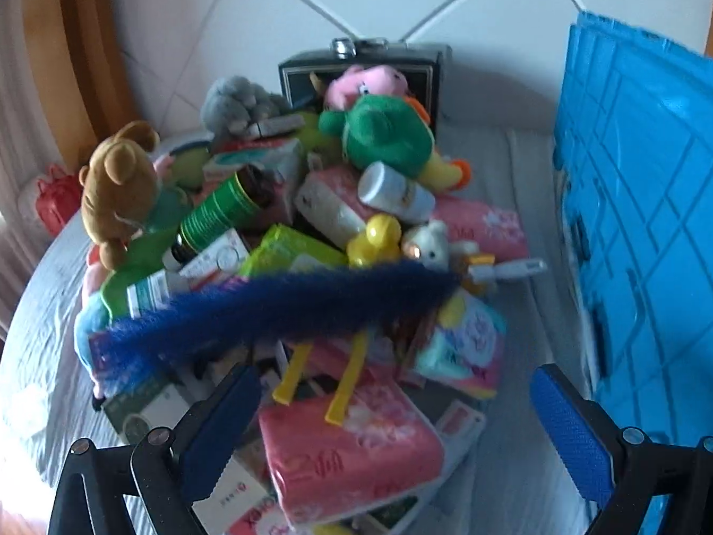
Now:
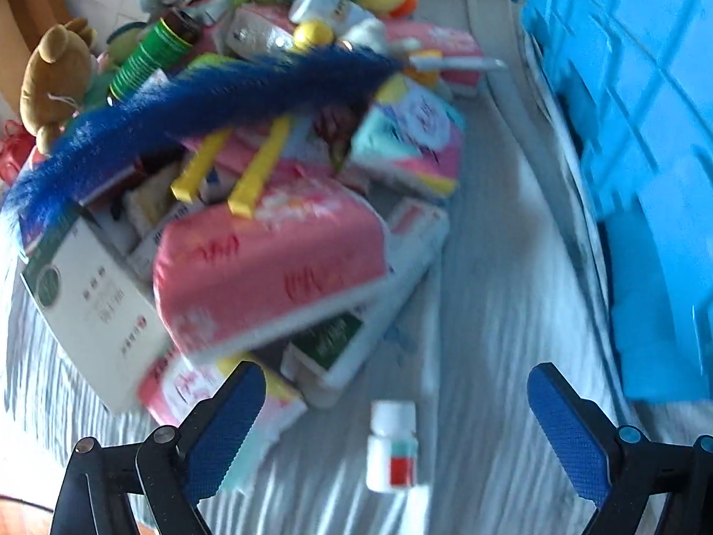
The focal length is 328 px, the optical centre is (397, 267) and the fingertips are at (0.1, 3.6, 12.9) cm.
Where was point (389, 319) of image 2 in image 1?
[435, 492]
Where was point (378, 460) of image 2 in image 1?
out of view
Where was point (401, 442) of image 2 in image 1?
out of view
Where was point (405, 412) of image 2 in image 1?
out of view
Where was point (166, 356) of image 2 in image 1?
[260, 510]
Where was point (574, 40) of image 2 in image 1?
[610, 280]
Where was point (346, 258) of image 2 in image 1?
[418, 471]
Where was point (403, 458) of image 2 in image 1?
out of view
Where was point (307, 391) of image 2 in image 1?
out of view
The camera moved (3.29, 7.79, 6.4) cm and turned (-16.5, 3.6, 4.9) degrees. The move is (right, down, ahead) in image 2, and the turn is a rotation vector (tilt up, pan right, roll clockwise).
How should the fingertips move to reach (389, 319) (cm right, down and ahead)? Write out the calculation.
Match in image 1: (435, 492)
Lens distortion: too large to triangulate
Estimated depth ≈ 19.2 cm
Right of the camera = (x − centre x) × depth ÷ focal length = (389 − 397) × 19.2 ÷ 328 = -0.5 cm
Down from the camera = (y − centre y) × depth ÷ focal length = (319 − 267) × 19.2 ÷ 328 = 3.0 cm
Offset = (right, down, depth) − fingertips = (-0.5, 3.0, 19.2) − (0.1, 3.6, 12.9) = (-0.6, -0.6, 6.3) cm
Between the fingers? no
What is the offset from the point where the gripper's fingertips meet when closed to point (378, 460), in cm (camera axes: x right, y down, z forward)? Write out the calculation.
Match in image 1: out of view, so can't triangulate
Estimated depth ≈ 14.8 cm
Right of the camera ≈ -1.0 cm
Down from the camera ≈ 10.0 cm
Offset = (right, down, depth) − fingertips = (-1.0, 10.0, 14.8) − (0.1, 3.6, 12.9) = (-1.1, 6.4, 1.9) cm
Between the fingers? no
